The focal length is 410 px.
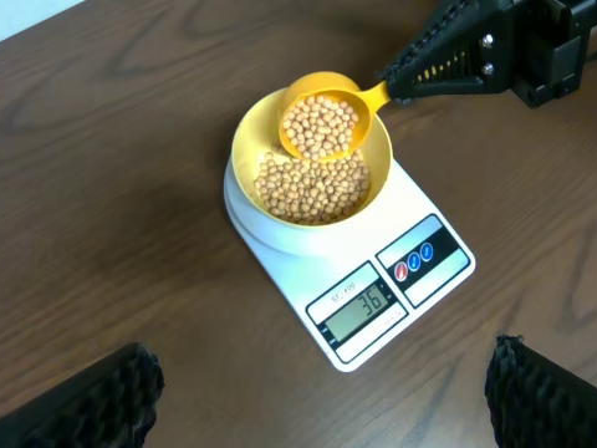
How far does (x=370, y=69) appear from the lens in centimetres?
43.0

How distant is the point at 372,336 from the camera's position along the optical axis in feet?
1.052

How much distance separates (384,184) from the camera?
292 mm

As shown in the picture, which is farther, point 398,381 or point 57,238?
point 57,238

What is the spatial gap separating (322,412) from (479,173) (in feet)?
0.865

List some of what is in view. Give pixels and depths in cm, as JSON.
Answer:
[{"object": "scale", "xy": [447, 266], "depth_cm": 34.2}, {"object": "bowl", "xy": [241, 156], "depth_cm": 31.1}]

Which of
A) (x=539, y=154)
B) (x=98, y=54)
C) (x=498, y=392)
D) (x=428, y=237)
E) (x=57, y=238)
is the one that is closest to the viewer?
(x=498, y=392)

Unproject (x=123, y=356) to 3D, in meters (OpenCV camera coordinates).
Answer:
(-0.037, 0.028, 0.088)

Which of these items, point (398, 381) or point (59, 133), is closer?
point (398, 381)

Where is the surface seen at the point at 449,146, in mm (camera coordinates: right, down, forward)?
(153, -78, 397)

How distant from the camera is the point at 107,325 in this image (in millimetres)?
342

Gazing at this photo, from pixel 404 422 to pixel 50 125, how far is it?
0.423 m

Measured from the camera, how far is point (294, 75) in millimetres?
427

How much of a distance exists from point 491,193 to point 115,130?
0.372m

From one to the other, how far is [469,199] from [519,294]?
0.097m

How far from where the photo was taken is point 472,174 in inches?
15.19

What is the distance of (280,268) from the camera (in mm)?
334

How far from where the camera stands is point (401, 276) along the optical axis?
1.102 feet
